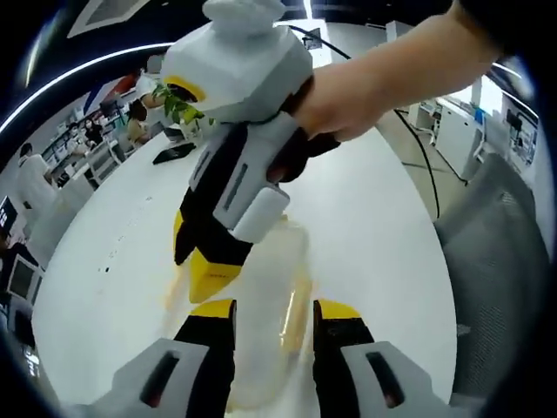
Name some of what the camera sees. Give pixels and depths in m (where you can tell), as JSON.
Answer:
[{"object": "white table", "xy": [113, 287]}, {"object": "potted plant", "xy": [174, 104], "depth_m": 0.476}, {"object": "clear plastic container", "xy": [279, 252]}, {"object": "grey chair", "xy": [496, 261]}, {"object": "yellow latch", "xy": [296, 312], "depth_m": 0.181}]

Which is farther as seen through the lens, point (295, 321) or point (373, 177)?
point (373, 177)

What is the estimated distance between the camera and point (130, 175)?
53.8cm

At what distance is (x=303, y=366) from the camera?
0.450 ft

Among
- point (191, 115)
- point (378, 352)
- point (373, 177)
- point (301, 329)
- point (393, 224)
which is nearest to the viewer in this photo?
point (378, 352)

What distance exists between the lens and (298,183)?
335 mm

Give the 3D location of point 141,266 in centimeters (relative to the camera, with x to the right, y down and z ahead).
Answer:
(-22.9, 8.7, 24.5)

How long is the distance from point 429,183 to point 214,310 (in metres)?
2.349

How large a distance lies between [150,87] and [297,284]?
65.08 inches

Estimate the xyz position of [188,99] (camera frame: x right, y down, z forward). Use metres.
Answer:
(-0.051, -0.069, 0.084)

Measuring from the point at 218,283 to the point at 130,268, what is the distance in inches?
10.27

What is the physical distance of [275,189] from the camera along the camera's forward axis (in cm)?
9.5

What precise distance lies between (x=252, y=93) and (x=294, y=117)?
0.031 m

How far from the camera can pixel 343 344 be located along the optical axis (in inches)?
2.26

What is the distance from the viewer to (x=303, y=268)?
217mm

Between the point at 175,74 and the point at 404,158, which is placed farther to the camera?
the point at 404,158

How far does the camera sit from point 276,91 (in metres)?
0.074

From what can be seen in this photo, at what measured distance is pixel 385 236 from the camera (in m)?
0.229
